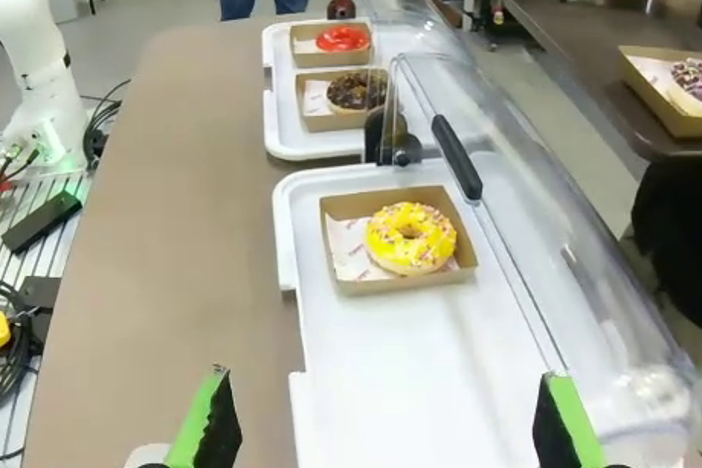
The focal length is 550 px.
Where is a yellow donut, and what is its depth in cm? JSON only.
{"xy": [411, 241], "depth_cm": 54.8}
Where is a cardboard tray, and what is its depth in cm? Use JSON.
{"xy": [309, 60], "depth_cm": 89.7}
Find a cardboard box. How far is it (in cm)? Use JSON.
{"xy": [347, 205], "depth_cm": 61.4}
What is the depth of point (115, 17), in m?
3.548
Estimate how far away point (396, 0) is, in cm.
68.7
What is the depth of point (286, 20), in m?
1.115
